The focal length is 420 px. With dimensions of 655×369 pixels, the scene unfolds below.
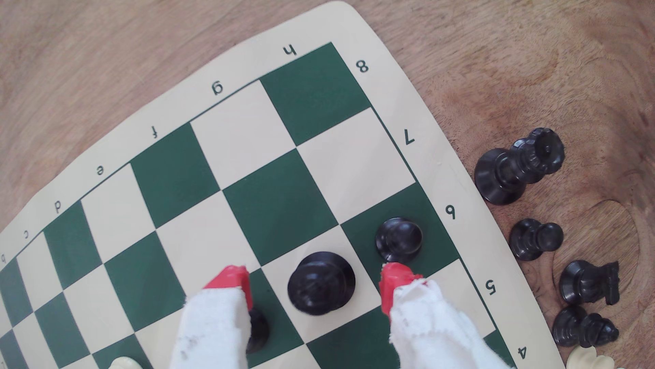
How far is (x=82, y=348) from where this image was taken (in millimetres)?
165

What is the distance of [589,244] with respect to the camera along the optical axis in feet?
0.561

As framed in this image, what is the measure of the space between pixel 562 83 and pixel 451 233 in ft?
0.328

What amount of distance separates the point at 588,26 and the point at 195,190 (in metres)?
0.232

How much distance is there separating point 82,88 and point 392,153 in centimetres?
17.5

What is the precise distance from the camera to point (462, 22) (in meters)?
0.187

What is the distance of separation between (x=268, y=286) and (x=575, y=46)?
201 millimetres

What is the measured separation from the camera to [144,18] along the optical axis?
191mm

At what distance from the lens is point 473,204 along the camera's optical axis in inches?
6.84

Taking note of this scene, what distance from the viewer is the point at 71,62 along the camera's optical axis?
19.0 cm

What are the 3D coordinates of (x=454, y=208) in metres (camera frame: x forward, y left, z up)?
(0.174, -0.047, -0.006)

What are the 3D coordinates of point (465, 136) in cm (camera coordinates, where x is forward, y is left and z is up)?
(17.9, -5.4, 2.5)

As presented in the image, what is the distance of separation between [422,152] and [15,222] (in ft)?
0.781

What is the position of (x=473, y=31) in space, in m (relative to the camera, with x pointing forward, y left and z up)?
(0.186, -0.064, 0.080)

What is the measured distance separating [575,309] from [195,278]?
17.3 centimetres

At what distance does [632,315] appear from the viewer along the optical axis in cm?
16.4

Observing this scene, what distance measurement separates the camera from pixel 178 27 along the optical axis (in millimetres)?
189

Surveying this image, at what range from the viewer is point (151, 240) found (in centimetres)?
17.3
